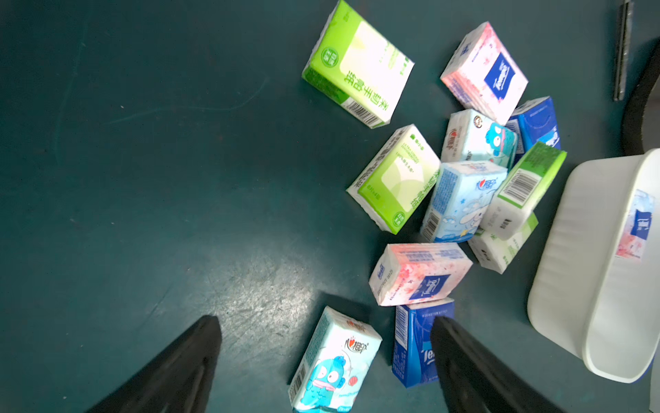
Input: hmm, the light blue cartoon packet at pixel (x=344, y=343)... left of my hand or right?
Output: right
Input: left or right of the jaws: the green packet at pixel (x=356, y=67)
Output: right
Input: In its own camera frame, must the tool tip rise or drop to point straight at the green packet at pixel (x=356, y=67)?
Output: up
Input: Forward gap along the gripper's axis between gripper tips and the light blue cartoon packet at pixel (x=344, y=343)?
Output: 2.2 inches
Input: What distance along the pointing axis separates the jaws from the green packet at pixel (x=356, y=67)?
Output: 5.0 inches
